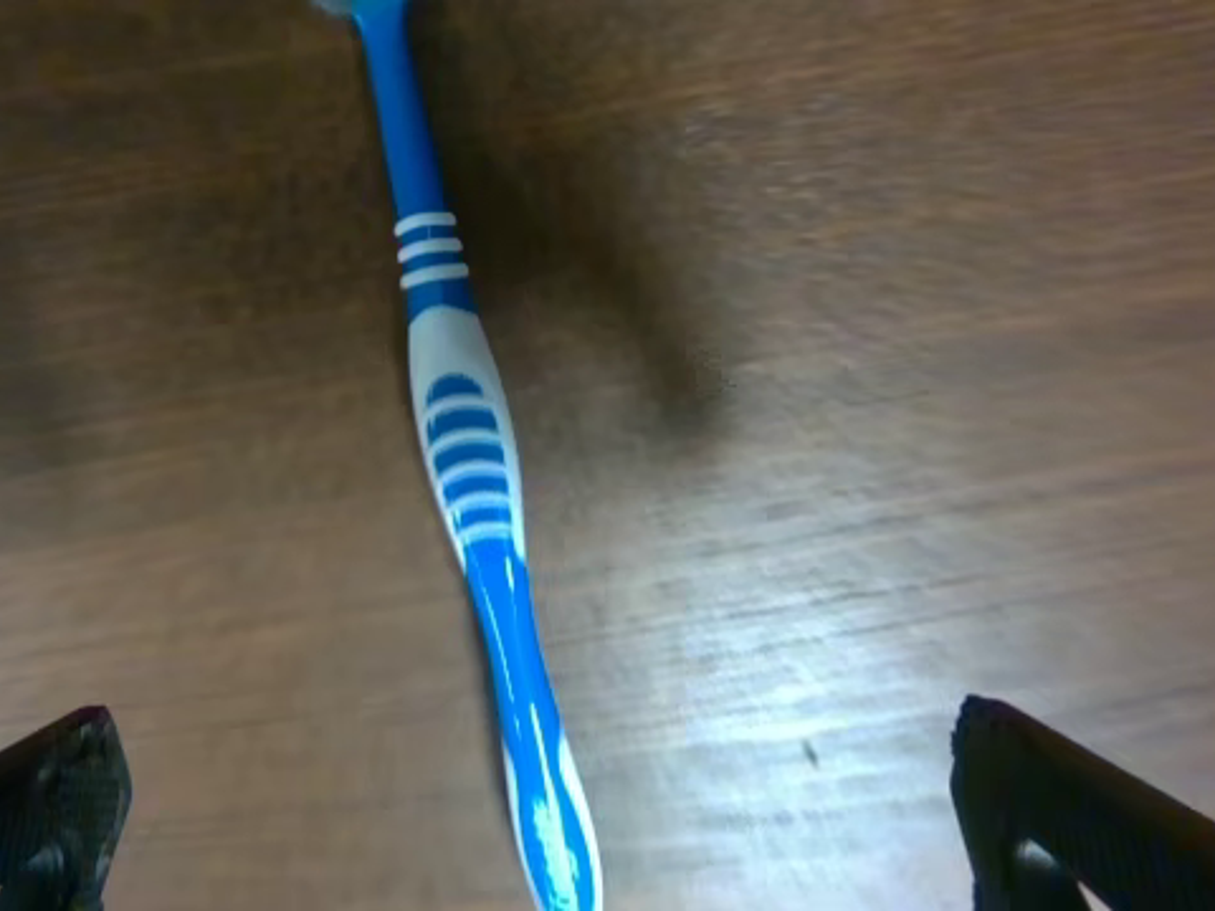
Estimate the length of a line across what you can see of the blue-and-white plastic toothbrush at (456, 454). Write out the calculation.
Actual size ≈ 1.3 cm
Edges: (426, 462), (512, 442)
Size in pixels = √((512 - 426)² + (462 - 442)²) = 88 px
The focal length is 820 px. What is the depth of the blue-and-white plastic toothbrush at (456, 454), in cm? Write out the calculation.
Depth = focal length · actual size / size in pixels = 820 · 1.3 / 88 = 12.1 cm
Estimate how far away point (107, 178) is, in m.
0.114
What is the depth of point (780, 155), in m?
0.119
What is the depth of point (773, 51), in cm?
11.5
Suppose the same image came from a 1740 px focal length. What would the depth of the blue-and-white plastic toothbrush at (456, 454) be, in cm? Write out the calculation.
Depth = focal length · actual size / size in pixels = 1740 · 1.3 / 88 = 25.7 cm
